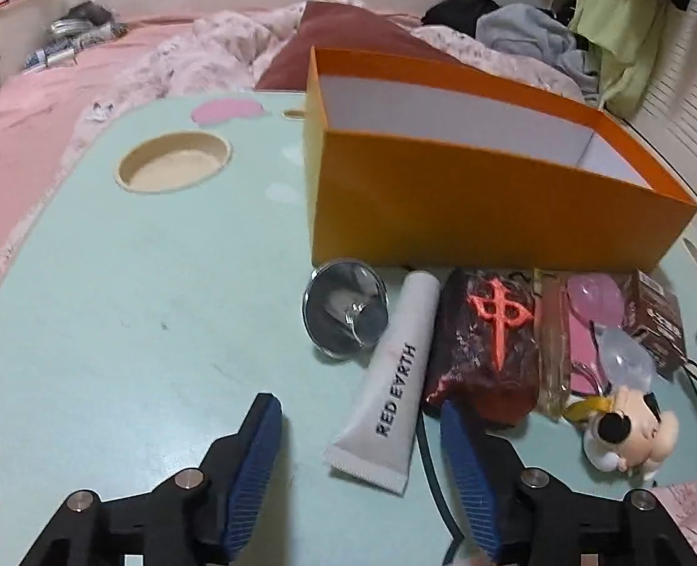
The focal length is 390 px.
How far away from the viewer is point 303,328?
0.15m

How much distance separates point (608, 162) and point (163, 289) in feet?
1.07

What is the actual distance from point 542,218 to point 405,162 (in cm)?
7.7

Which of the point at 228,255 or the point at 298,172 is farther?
the point at 298,172

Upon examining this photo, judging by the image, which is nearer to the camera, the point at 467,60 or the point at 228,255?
the point at 228,255

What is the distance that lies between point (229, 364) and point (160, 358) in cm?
2.8

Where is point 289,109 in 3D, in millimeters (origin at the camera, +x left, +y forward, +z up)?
(48, 291, 142)

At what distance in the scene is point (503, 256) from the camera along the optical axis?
18.6 centimetres

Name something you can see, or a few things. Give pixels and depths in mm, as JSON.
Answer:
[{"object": "mint lap table", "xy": [111, 326], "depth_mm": 140}, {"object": "white tube", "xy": [392, 383], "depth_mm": 126}]

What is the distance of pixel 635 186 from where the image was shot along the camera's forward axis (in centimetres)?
15.2

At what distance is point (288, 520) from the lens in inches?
4.06

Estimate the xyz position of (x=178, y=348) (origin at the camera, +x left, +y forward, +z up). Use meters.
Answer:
(0.067, 0.139, -0.025)

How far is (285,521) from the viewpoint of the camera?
0.10 metres

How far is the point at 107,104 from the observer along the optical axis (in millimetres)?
550

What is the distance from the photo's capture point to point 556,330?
15.2cm

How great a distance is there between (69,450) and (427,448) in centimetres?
13.1

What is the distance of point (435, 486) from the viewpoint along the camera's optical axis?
116mm

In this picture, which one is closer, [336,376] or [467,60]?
[336,376]
